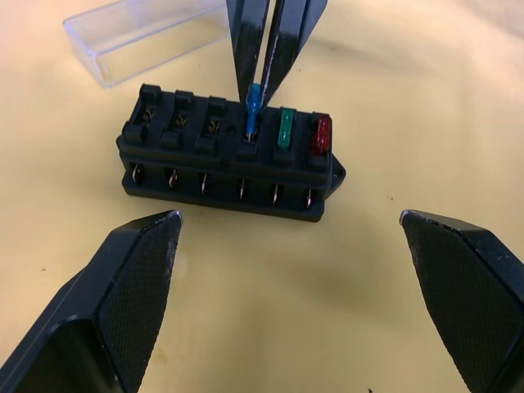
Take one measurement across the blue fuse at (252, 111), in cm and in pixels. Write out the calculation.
True size ~ 2.2 cm
Endpoints: (251, 137), (255, 83)
Apparent size = sqrt((255 - 251)**2 + (137 - 83)**2) = 54 px
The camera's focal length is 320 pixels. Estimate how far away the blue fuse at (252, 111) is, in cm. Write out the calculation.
Depth = focal length * true size / apparent size = 320 * 2.2 / 54 = 13.0 cm
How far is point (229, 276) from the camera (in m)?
0.13
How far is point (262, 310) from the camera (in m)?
0.12
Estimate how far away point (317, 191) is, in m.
0.14
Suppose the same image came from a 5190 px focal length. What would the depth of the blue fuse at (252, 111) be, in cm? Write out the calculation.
Depth = focal length * true size / apparent size = 5190 * 2.2 / 54 = 211.4 cm
